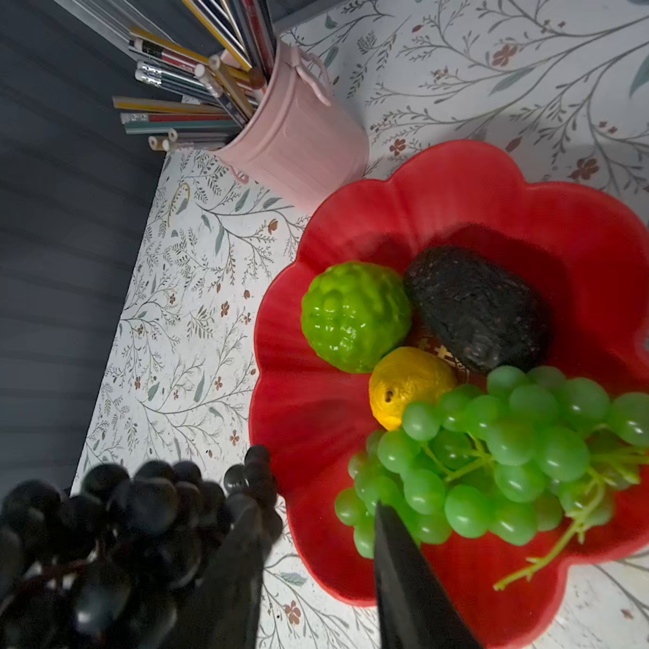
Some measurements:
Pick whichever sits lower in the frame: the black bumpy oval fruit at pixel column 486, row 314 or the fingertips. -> In the frame, the fingertips appear lower than the black bumpy oval fruit at pixel column 486, row 314.
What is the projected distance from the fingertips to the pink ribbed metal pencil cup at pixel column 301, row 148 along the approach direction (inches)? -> 9.4in along the approach axis.
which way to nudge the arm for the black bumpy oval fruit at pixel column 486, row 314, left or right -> It's right for the black bumpy oval fruit at pixel column 486, row 314.
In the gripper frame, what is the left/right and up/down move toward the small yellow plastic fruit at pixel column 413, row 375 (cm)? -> Aligning the claw with the small yellow plastic fruit at pixel column 413, row 375 in the gripper's own frame takes 5.3cm right and 3.0cm down.
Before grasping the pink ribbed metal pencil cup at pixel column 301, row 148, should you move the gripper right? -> No
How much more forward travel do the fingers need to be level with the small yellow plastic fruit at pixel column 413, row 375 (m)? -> About 0.105m.
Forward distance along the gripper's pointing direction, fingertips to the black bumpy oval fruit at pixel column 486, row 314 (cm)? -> Still 9.8cm.
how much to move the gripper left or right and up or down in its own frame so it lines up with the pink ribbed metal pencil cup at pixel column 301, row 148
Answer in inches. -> To line the gripper up with the pink ribbed metal pencil cup at pixel column 301, row 148 in its own frame, it should move 0.4in left and 2.8in up.
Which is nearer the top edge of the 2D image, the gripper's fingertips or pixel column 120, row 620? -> The gripper's fingertips are closer to the top edge than pixel column 120, row 620.
